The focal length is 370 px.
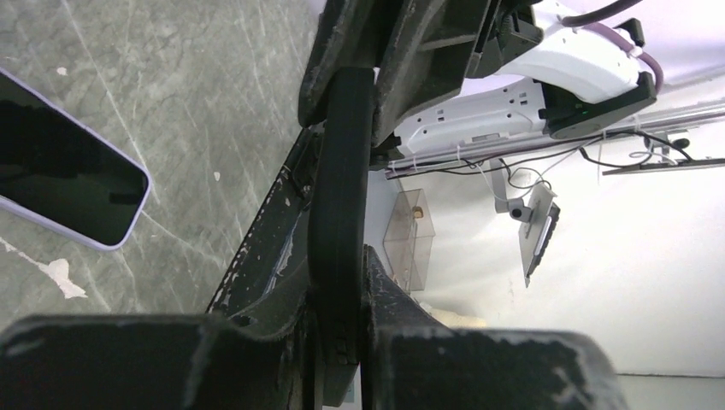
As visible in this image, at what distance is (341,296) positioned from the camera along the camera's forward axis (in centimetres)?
7.3

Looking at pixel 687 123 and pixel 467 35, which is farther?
pixel 687 123

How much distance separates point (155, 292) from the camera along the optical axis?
315mm

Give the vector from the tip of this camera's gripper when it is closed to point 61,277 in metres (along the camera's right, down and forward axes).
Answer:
(-0.201, 0.031, 0.103)

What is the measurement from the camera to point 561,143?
0.81m

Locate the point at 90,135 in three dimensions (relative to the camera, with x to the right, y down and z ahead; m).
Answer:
(-0.202, -0.054, 0.272)

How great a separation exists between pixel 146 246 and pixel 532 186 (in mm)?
877

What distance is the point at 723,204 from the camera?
97.9 cm

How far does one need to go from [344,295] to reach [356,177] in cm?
2.4

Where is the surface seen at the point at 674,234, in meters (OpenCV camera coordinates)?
(0.949, 0.082, 1.104)

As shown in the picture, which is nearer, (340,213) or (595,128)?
(340,213)

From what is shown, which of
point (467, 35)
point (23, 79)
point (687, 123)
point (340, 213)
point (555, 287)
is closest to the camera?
point (340, 213)

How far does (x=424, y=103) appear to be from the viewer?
14.6 cm

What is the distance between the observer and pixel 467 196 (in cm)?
114.6

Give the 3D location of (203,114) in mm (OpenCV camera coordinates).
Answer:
(-170, -99, 395)

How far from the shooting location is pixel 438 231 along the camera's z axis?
4.372 feet

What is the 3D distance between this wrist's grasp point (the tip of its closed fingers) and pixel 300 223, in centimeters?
39.1

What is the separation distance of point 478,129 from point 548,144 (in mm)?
431

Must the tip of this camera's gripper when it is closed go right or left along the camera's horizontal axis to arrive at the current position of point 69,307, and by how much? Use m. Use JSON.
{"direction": "left", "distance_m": 0.197}

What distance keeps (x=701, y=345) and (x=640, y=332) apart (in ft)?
0.88

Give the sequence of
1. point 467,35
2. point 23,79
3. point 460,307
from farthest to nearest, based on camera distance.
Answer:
point 460,307 > point 23,79 > point 467,35

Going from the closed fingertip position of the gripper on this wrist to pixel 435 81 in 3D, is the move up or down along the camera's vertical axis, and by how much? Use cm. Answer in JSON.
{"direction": "up", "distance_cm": 7.1}

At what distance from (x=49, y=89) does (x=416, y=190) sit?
85.3 centimetres

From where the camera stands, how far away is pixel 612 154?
0.82 metres

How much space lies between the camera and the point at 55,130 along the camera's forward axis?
0.25 metres

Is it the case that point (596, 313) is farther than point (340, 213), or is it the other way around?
point (596, 313)

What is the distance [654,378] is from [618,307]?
2.260 ft
